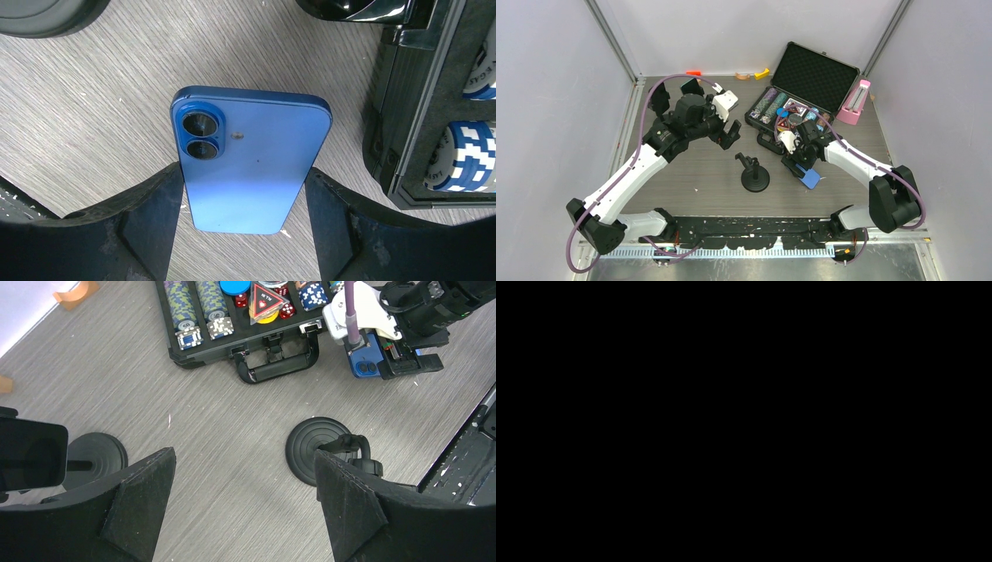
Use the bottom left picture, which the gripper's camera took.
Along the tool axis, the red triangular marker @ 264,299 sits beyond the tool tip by 329 millimeters.
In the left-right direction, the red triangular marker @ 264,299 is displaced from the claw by 31 millimeters right.
